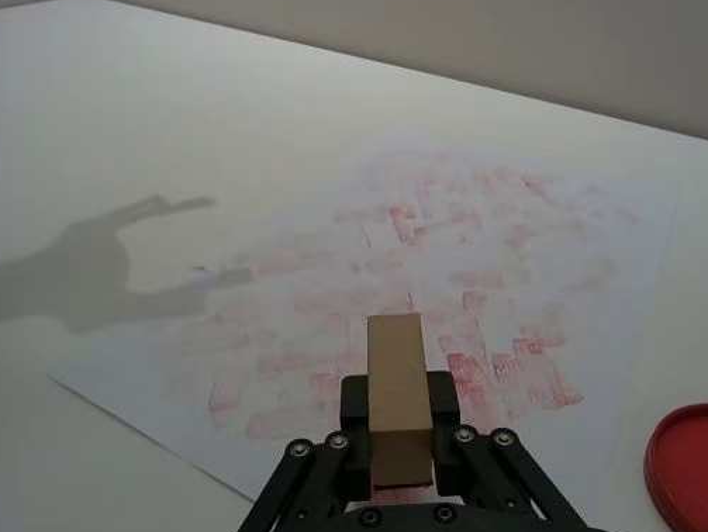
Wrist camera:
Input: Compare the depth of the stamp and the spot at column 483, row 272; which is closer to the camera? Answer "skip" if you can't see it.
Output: The stamp is in front.
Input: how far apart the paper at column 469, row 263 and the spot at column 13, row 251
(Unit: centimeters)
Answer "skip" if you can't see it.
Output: I'd say 23.6 centimetres.
